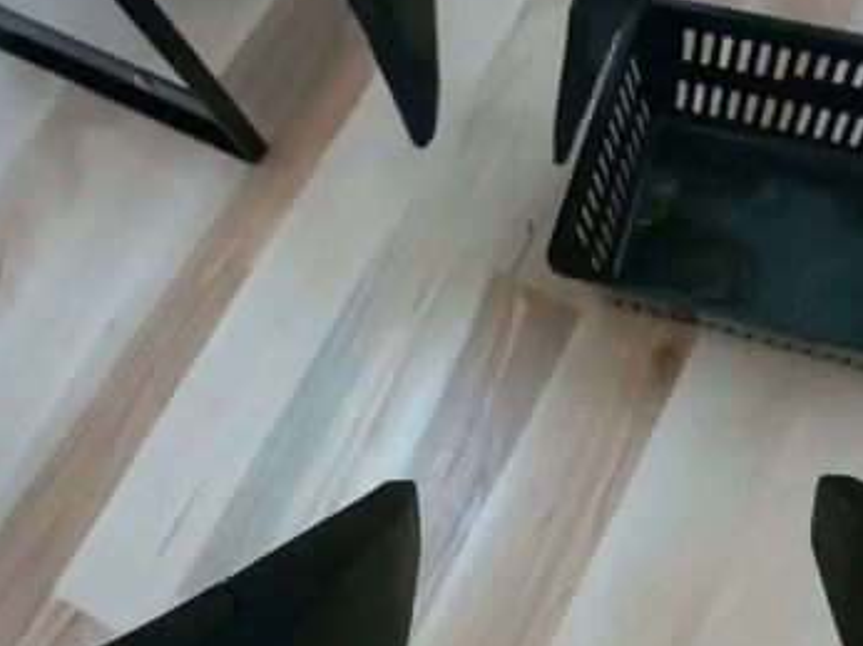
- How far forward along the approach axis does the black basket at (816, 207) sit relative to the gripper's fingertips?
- Approx. 8.9 inches.
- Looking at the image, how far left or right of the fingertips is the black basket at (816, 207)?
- 3.9 inches right.
